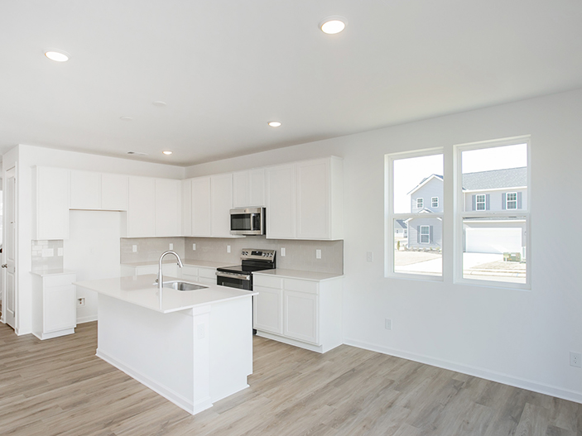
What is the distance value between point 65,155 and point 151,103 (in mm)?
2744

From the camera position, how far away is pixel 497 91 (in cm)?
324

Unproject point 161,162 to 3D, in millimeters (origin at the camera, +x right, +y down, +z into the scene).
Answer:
(-2183, -935, 6484)

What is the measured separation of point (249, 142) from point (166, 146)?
1127 mm

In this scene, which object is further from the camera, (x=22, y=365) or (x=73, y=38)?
(x=22, y=365)

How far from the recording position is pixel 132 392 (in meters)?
3.24

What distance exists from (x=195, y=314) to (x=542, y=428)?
260cm

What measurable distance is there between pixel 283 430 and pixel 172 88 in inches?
105

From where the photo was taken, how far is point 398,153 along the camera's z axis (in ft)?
14.1

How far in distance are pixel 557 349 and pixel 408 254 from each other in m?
1.52

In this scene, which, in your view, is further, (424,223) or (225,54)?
(424,223)

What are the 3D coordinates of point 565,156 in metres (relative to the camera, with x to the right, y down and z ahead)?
(2.25, -0.50, 3.32)

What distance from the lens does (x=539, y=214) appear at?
11.3 ft

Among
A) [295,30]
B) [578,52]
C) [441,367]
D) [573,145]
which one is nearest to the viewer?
[295,30]

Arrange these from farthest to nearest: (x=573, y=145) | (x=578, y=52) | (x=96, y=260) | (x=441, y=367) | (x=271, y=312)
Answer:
(x=96, y=260)
(x=271, y=312)
(x=441, y=367)
(x=573, y=145)
(x=578, y=52)

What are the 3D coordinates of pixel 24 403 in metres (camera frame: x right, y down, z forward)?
(-2.13, 1.48, 3.01)

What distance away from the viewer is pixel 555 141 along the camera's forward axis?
3.36m

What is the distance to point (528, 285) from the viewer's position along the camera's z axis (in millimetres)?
3521

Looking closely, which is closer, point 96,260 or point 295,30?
point 295,30

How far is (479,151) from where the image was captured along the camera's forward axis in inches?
151

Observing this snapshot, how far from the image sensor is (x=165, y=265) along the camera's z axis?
6.12 metres

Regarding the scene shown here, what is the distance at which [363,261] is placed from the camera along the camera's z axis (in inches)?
179

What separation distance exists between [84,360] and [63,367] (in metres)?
0.25
